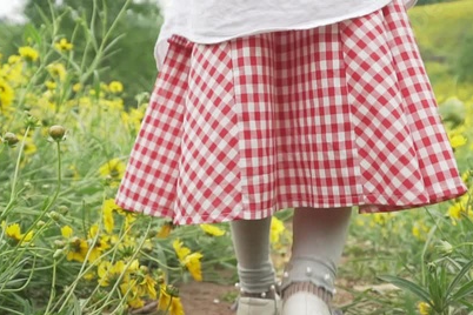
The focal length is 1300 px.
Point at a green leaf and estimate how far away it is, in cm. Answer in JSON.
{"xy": [406, 286], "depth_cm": 162.9}
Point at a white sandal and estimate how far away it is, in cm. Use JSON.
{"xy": [258, 308], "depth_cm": 199.2}
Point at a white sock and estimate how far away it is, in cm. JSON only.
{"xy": [253, 254], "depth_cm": 198.1}
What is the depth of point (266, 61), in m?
1.811
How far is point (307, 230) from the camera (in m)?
1.870
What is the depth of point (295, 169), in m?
1.823
